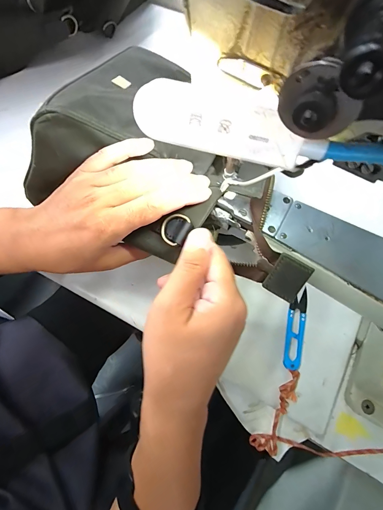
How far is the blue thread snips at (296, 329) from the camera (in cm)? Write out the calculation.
Endpoints: (303, 288), (294, 371)
Actual size ≈ 10.1 cm
Size in pixels = √((303 - 294)² + (371 - 288)²) = 83 px
Focal length ≈ 270 px
Distance = focal length × actual size / size in pixels = 270 × 10.1 / 83 = 32.9 cm
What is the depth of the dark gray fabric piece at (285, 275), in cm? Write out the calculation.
Endpoints: (298, 260), (276, 296)
Actual size ≈ 3.3 cm
Size in pixels = √((298 - 276)² + (296 - 260)²) = 42 px
Distance = focal length × actual size / size in pixels = 270 × 3.3 / 42 = 21.2 cm
